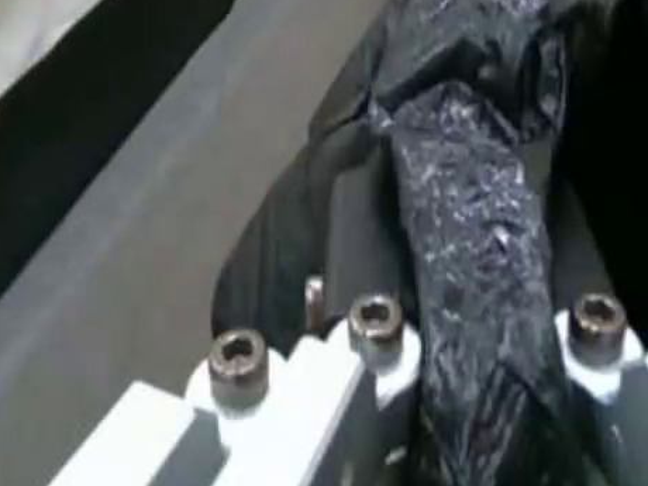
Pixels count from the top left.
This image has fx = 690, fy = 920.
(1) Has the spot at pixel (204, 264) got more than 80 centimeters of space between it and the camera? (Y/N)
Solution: N
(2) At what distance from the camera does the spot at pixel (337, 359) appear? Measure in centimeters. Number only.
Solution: 8.8
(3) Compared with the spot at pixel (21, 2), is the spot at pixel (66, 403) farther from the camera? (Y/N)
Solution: Y
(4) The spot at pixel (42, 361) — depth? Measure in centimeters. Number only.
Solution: 44.4
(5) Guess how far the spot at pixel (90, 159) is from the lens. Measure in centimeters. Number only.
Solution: 47.6
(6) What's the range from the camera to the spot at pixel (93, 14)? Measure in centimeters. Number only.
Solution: 44.9
